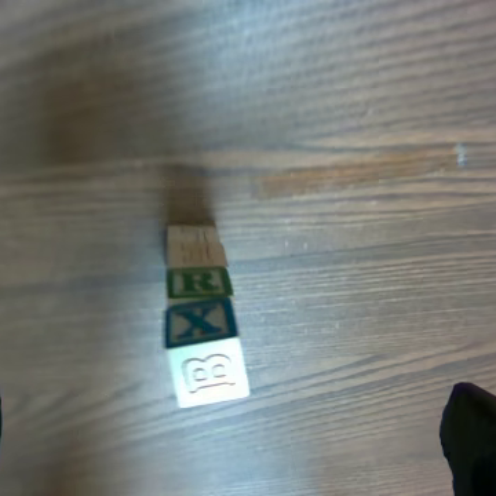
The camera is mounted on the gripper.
In the gripper's forward direction, the gap from the tips to the green-marked cube at (200,281) measures 11.1 centimetres.
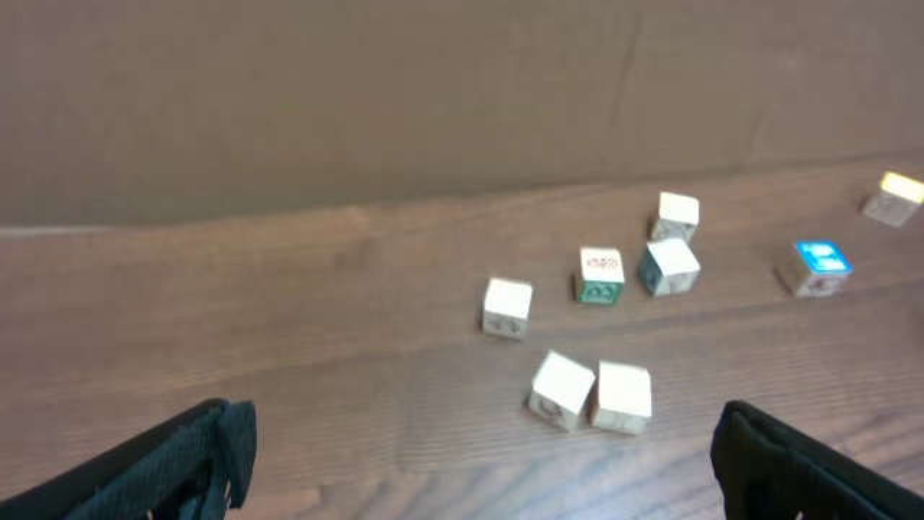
In the gripper's forward direction, the gap from the tips to the pale cube at (508,296) measures 21.8 centimetres.
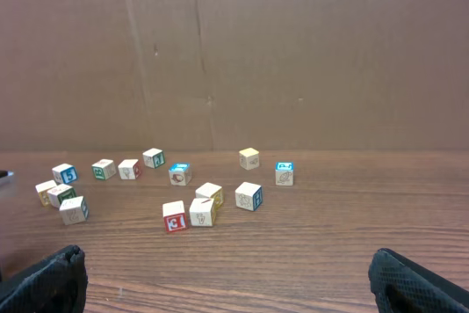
In the gripper's forward direction, the gap from the tips to the pale wooden cube at (249,190) measures 30.1 centimetres.
